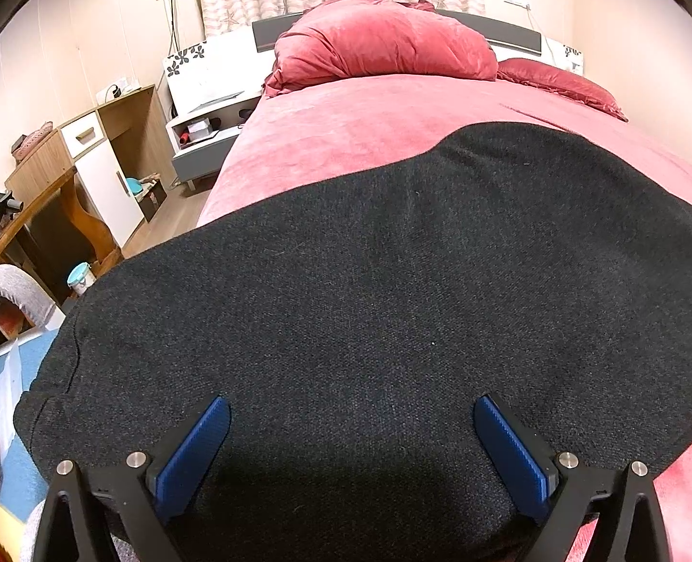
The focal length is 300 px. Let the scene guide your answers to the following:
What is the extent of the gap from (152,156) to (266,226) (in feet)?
6.336

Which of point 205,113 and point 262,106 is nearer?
point 262,106

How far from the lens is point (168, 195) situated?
5.058 ft

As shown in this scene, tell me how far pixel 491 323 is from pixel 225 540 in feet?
0.441

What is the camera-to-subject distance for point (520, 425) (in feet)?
0.240

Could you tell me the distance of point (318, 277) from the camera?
139 mm

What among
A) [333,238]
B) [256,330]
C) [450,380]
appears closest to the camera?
[450,380]

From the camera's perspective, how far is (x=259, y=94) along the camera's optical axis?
3.925 ft

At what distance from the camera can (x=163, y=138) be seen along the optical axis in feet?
4.684

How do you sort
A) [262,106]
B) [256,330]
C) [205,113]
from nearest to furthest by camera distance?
[256,330] < [262,106] < [205,113]

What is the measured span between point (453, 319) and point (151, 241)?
1.470m

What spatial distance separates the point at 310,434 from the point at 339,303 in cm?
5.8

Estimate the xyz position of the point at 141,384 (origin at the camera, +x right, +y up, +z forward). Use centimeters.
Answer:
(-9.5, -4.5, 10.6)

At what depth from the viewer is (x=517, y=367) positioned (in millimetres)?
100

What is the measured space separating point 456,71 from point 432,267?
1.030 meters

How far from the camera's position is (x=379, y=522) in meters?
0.072

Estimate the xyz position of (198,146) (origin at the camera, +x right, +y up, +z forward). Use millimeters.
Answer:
(-726, 684, 1235)

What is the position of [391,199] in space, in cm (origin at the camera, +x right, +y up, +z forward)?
(2.7, 4.8, 16.9)

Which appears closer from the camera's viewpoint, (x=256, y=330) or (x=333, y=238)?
(x=256, y=330)

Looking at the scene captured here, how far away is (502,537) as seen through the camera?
0.059 metres

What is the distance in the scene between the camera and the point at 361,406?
98 mm

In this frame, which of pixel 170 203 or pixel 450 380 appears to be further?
pixel 170 203

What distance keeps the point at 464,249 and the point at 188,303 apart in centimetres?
14.2
